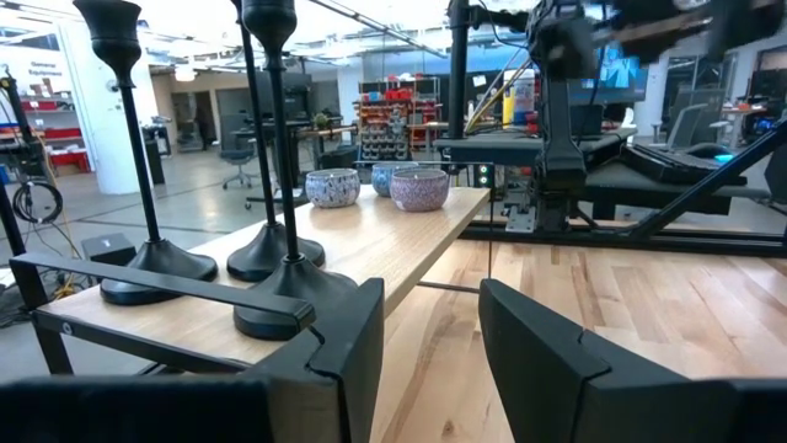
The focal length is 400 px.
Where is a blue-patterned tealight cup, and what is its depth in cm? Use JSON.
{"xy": [332, 183], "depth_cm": 47.1}
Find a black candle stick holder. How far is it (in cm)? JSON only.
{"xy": [252, 262], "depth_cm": 29.4}
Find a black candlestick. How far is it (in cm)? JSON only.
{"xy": [162, 262], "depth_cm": 27.7}
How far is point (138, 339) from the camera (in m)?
0.23
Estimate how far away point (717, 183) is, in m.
0.70
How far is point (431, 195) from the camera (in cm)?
45.6
